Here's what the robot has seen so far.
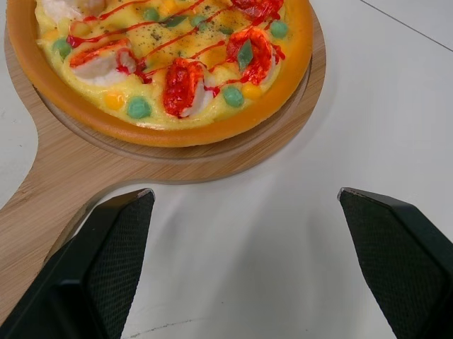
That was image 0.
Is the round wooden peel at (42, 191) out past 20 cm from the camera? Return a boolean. False
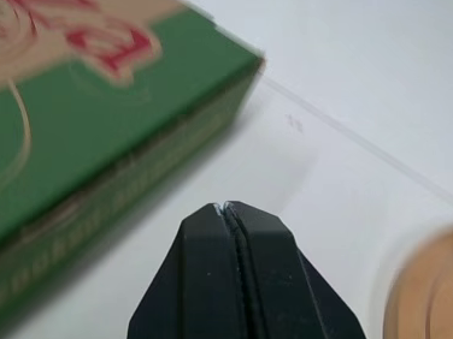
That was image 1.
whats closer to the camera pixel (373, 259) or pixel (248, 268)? Pixel (248, 268)
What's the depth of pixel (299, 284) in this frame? 6.9 cm
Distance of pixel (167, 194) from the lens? 24.0 cm
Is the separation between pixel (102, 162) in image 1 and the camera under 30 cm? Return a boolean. True
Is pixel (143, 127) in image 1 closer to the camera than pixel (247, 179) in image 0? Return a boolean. False
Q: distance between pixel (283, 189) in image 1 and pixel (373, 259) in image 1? 5.9 cm
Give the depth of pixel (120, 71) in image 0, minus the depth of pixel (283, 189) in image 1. -13.3 cm
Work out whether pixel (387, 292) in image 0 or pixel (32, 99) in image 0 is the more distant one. Pixel (32, 99) in image 0
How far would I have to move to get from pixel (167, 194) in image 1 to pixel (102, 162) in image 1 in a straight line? 7.7 cm
